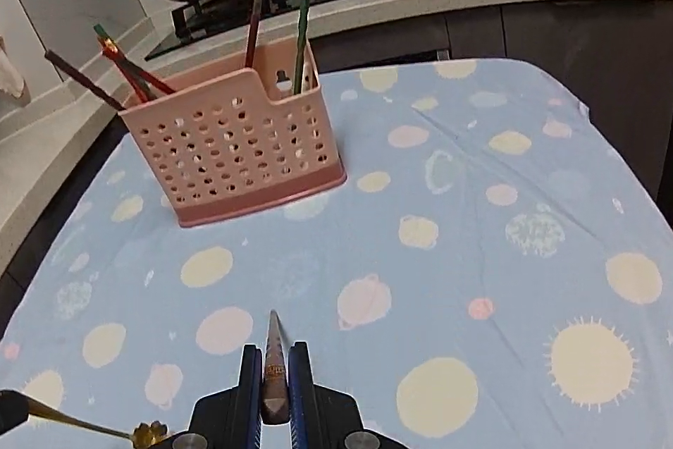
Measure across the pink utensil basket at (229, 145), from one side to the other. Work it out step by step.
Actual span: about 16.0 cm
Opposite edges: (210, 62), (256, 211)
Apparent span = sqrt((256 - 210)^2 + (211 - 62)^2) = 156 px
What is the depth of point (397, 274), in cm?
32.8
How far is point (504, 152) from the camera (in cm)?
39.0
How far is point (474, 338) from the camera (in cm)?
26.6
